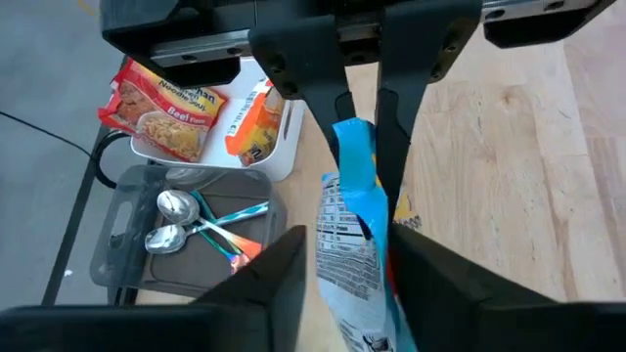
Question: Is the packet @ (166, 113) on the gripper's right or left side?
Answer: left

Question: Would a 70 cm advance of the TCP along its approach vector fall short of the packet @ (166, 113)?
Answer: No.

